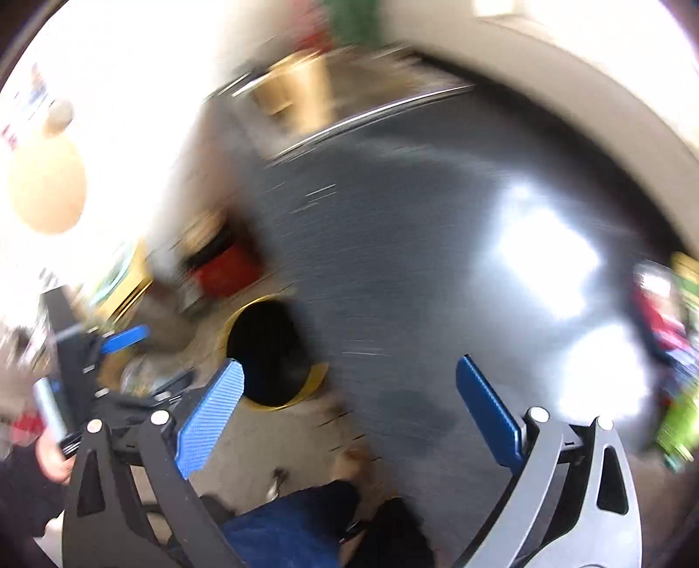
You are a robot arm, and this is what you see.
Out of the dark countertop near (x=415, y=240) and the bin near (x=317, y=378), which one is the farther away? -> the bin
Out of pixel (x=171, y=239) and pixel (x=386, y=282), which one is the farther away? -> pixel (x=171, y=239)
Out of pixel (x=572, y=255) and pixel (x=232, y=105), which one is the farther away? -> pixel (x=232, y=105)
Out of pixel (x=418, y=339) and pixel (x=123, y=286), which one is the farther away? -> pixel (x=123, y=286)
Depth to pixel (x=464, y=446), please. -> 168 mm
What distance separates the bin near (x=317, y=378) from the dark countertop near (x=415, y=240)? -> 344 mm
